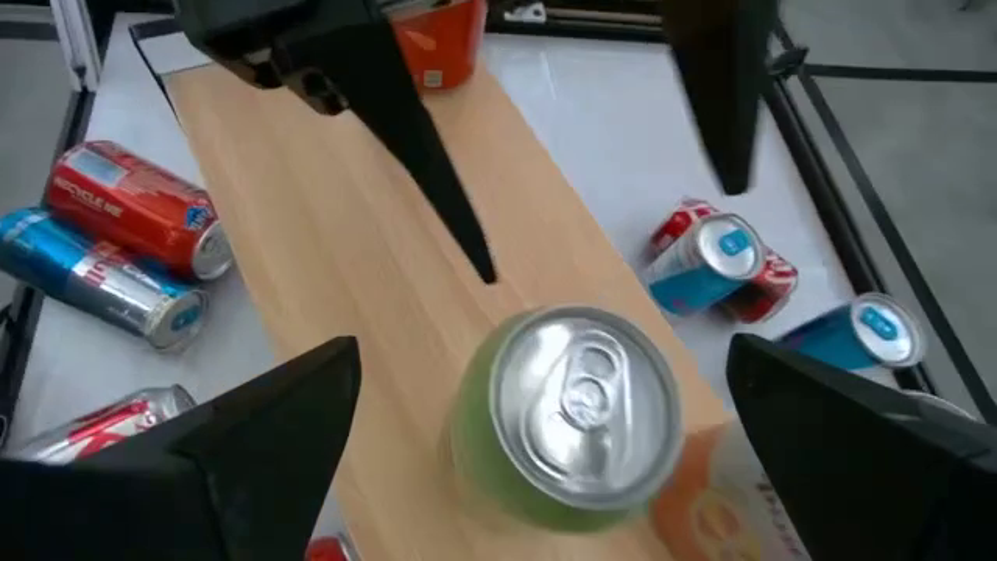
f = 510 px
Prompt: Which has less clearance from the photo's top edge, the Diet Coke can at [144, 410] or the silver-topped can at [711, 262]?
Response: The silver-topped can.

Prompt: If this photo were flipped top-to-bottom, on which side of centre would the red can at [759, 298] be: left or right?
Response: Right.

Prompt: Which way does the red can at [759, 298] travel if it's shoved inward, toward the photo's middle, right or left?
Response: Left.

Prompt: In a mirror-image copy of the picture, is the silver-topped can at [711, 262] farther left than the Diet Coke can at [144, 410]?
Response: Yes.

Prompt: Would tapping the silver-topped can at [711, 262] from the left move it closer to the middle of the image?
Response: No.

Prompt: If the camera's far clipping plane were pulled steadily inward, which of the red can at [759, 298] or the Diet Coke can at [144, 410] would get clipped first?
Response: The red can.

